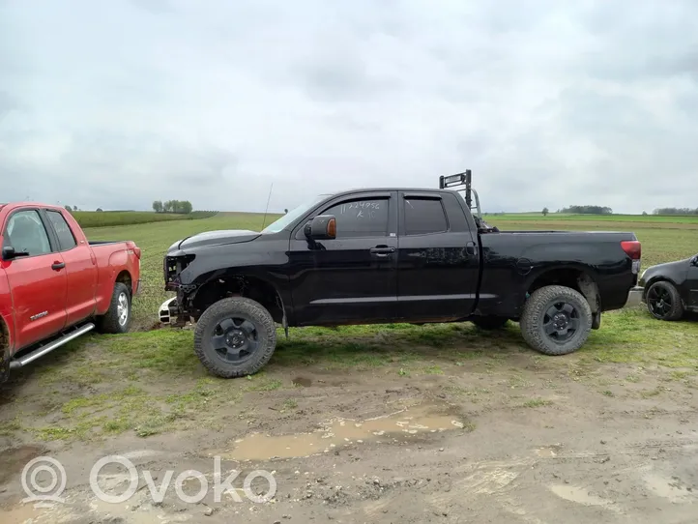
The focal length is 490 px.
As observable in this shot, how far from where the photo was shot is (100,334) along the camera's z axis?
7.03m

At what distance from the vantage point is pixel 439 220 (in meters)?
5.71

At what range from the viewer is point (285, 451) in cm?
354

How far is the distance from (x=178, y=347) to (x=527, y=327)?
4333 millimetres

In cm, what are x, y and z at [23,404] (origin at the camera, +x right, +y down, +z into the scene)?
(-296, 130, 451)

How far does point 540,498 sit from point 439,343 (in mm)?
3601

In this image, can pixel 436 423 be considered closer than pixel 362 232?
Yes

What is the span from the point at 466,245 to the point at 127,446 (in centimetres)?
389

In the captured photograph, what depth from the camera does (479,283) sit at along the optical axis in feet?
18.8

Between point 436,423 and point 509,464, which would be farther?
point 436,423

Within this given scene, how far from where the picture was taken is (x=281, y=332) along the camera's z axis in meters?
7.41

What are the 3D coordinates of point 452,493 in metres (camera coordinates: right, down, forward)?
(0.63, 1.40, 3.00)

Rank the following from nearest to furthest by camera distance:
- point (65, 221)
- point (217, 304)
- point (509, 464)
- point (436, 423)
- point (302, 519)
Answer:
point (302, 519) < point (509, 464) < point (436, 423) < point (217, 304) < point (65, 221)

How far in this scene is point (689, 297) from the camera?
758 centimetres

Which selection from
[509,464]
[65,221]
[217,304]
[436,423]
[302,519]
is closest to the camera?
[302,519]

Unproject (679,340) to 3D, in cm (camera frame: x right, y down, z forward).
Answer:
(441, 105, 661)

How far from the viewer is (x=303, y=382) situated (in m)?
5.01

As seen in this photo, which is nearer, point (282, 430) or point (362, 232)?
point (282, 430)

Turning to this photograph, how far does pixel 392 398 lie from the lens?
4.52 metres

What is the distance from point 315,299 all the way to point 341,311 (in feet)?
1.05

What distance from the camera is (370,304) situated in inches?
215

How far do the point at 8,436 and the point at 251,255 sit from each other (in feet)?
8.45

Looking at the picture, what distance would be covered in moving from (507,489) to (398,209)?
10.8ft
